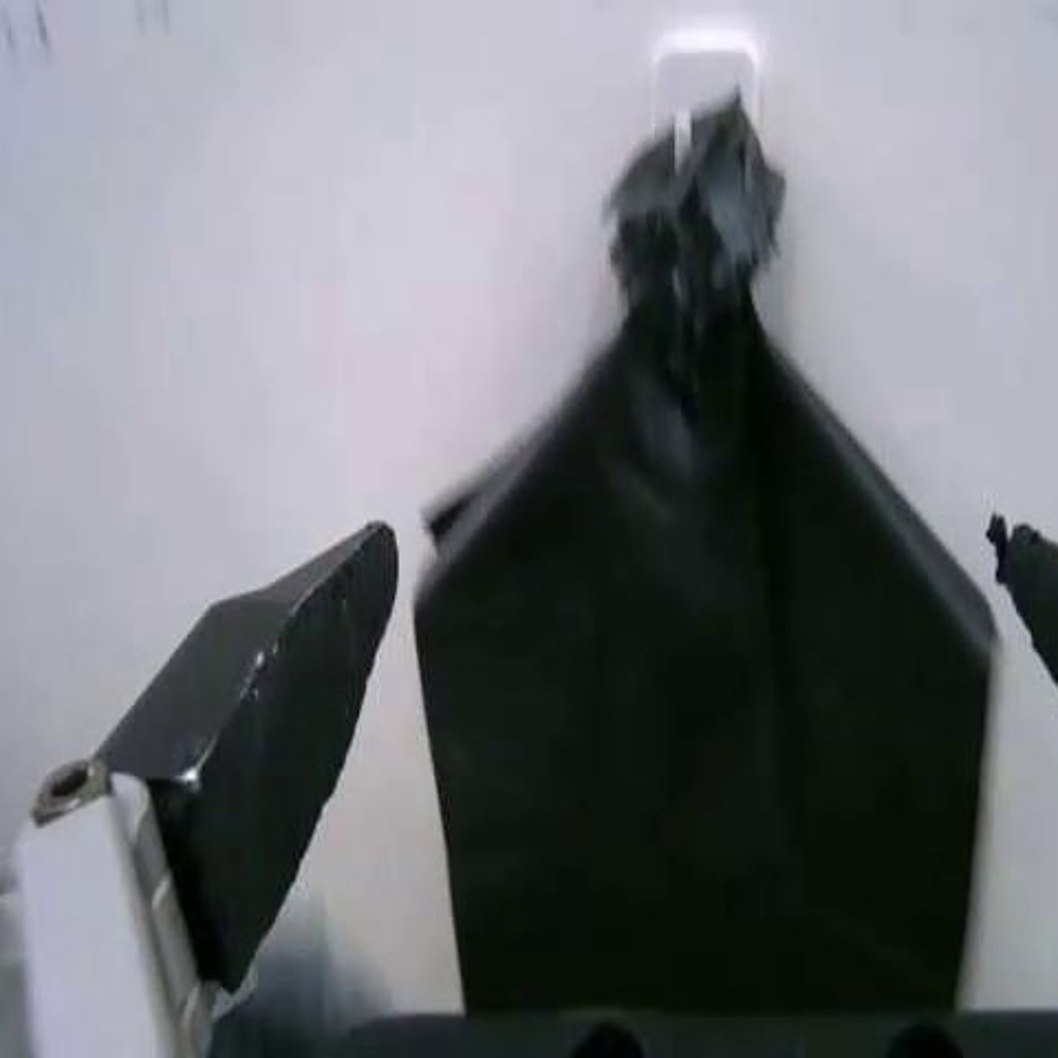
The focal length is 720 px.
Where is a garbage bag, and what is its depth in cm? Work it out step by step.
Position in the image: (704, 651)
Opposite edges: (437, 556), (948, 556)
Apparent size = 948 - 437 = 511 px
Actual size ≈ 25.8 cm
Distance = focal length × actual size / apparent size = 720 × 25.8 / 511 = 36.4 cm
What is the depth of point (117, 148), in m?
0.454
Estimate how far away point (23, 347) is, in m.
0.528
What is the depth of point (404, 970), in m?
0.564
